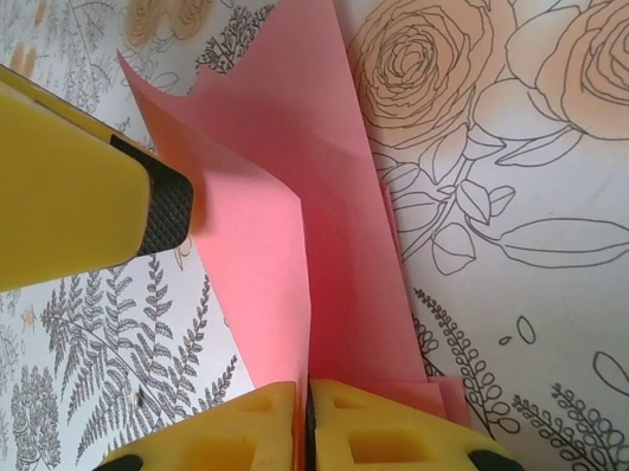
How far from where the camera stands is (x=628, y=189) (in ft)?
0.23

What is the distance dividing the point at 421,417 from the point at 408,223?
0.125 feet

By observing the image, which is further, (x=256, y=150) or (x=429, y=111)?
(x=256, y=150)

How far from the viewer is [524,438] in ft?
0.25

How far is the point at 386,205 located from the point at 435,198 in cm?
1.1

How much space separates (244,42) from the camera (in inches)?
5.59

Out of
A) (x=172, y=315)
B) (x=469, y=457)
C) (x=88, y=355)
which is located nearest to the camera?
(x=469, y=457)

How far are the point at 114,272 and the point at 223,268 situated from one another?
8.4cm

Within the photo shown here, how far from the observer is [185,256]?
14.9cm

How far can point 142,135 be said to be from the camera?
0.591 ft

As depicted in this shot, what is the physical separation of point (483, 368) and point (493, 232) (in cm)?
2.4

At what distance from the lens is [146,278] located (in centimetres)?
16.5

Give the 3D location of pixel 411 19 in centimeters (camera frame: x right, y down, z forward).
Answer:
(2.1, -4.8, 10.1)

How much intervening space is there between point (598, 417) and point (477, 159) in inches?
1.82

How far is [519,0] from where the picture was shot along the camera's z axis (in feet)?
0.28

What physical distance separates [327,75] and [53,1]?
27.9 cm

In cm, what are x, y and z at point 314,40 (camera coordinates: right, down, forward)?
(0.0, -4.9, 11.5)

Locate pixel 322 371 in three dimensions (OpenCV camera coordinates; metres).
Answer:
(0.002, 0.029, 0.100)

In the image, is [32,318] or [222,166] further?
[32,318]

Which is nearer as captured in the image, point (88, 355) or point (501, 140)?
point (501, 140)

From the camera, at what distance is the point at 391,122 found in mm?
101

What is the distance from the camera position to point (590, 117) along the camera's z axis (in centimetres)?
7.5

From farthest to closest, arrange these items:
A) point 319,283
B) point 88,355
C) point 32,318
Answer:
point 32,318, point 88,355, point 319,283
